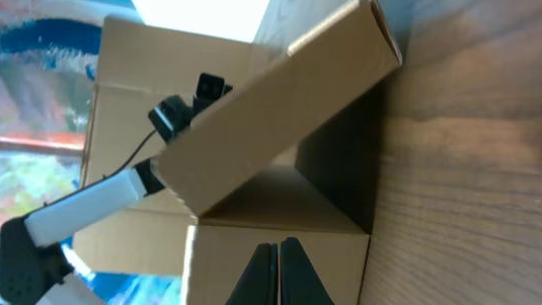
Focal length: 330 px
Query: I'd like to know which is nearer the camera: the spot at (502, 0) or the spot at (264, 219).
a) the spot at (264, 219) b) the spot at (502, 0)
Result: b
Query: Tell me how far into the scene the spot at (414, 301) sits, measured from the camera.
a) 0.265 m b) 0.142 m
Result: b
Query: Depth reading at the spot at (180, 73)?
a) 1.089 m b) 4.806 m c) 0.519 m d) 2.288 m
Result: a
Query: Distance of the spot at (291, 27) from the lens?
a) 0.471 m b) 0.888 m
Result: a
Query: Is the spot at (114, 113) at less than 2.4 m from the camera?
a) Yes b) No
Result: a
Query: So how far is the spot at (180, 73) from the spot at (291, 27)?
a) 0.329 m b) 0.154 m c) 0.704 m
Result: c
